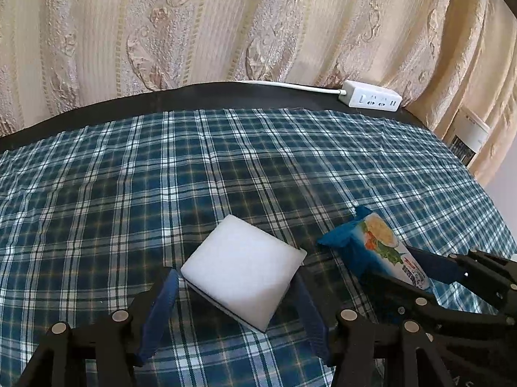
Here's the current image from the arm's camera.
* **closest to lens, the white power strip or the blue snack packet:** The blue snack packet
* **the white sponge depth:** 11.0 centimeters
* **gripper opening for the white sponge:** 4.9 centimeters
* **estimated depth of the blue-and-white checked cloth:** 14.3 centimeters
